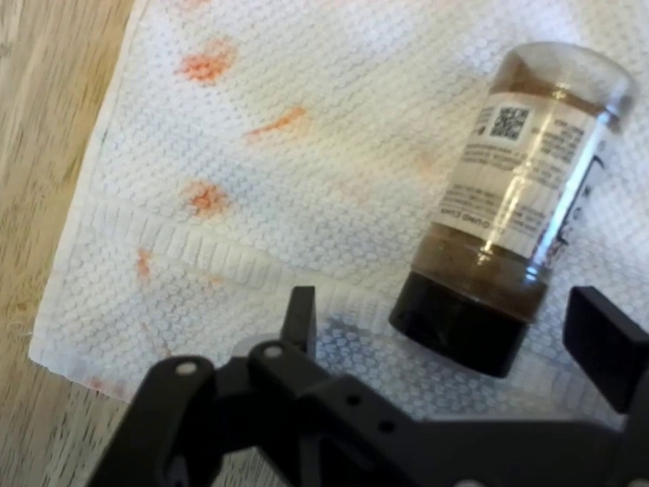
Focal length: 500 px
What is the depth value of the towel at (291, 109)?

19.4 cm

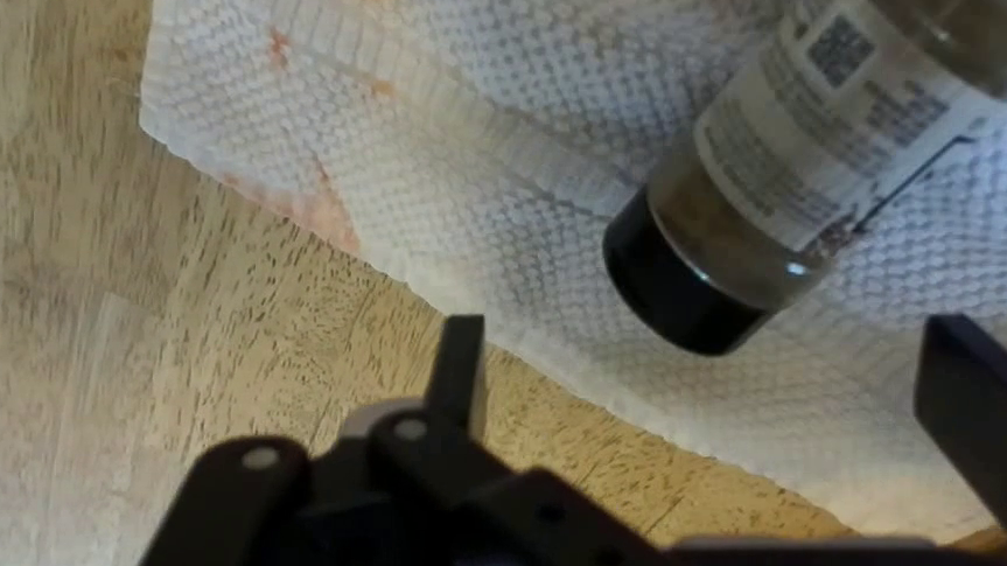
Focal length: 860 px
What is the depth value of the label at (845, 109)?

16.0 cm

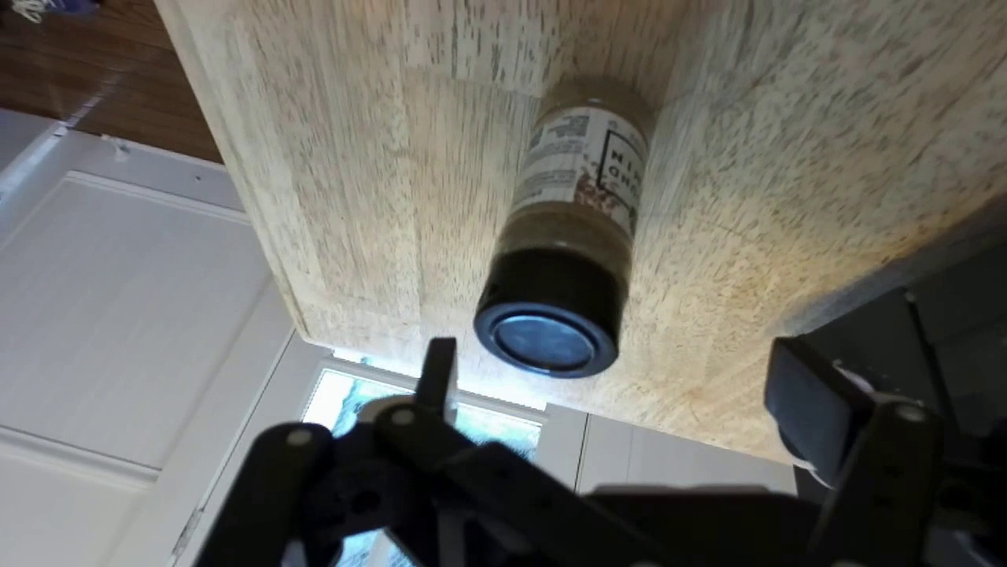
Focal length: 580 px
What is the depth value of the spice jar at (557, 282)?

16.1 cm

